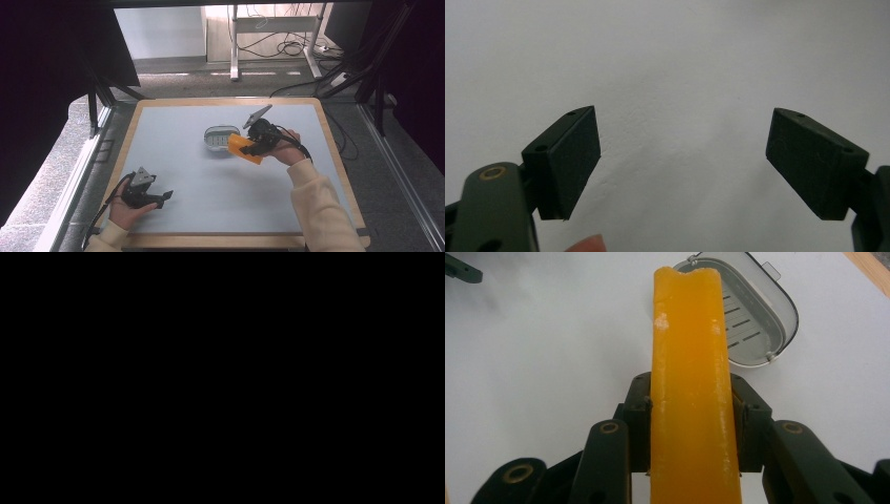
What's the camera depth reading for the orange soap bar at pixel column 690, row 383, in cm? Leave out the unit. 8.4
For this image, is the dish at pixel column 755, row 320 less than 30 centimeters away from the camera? yes
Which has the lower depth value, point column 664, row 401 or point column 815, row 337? point column 664, row 401
